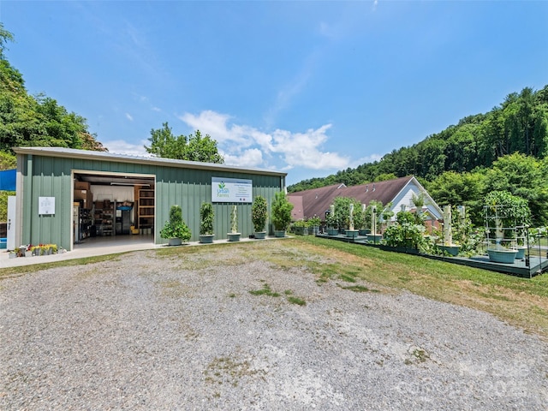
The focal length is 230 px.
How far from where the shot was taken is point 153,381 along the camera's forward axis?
1924 millimetres

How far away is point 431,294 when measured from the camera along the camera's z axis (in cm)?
423

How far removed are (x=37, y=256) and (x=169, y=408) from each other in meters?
8.38

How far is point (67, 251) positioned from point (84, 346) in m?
7.31

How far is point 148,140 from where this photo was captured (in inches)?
1163

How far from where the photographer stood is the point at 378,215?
11.8 m

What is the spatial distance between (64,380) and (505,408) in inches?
138

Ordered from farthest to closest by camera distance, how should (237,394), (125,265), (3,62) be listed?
(3,62)
(125,265)
(237,394)

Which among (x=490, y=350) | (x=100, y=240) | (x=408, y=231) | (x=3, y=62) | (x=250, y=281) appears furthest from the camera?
(x=3, y=62)

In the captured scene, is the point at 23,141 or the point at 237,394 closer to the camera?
the point at 237,394

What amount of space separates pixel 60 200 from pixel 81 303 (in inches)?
251

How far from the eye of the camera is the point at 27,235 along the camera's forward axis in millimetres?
7328

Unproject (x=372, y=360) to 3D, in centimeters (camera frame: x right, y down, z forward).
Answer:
(99, 155, 229)

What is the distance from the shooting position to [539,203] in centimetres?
1502

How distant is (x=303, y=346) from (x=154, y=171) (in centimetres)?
907

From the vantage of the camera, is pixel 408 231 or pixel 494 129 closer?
pixel 408 231

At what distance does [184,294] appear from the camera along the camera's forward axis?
393 cm

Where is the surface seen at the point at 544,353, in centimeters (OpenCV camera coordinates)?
(294, 161, 248)

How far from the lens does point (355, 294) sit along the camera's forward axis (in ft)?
13.3

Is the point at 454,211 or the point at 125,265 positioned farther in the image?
the point at 454,211

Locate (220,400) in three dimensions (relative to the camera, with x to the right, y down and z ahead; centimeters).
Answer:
(-41, 149, 175)

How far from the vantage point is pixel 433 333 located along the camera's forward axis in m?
2.83

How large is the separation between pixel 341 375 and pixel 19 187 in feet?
34.1
